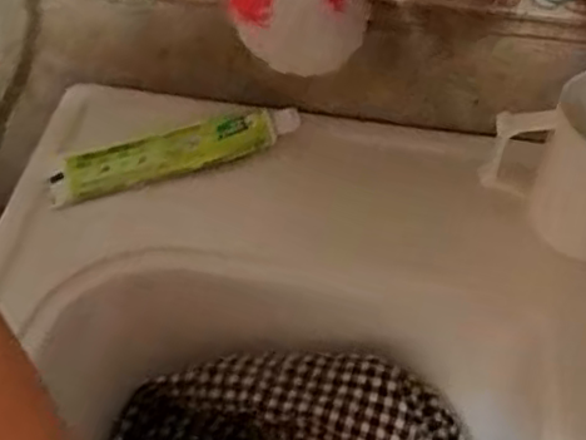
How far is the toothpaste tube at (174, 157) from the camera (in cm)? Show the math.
Endpoints: (48, 185), (300, 118)
Physical size ≈ 18.0 cm
Size in the image = √((300 − 48)² + (185 − 118)²) = 261 px
Focal length ≈ 780 px
Depth = focal length × physical size ÷ size in the image = 780 × 18.0 ÷ 261 = 53.8 cm
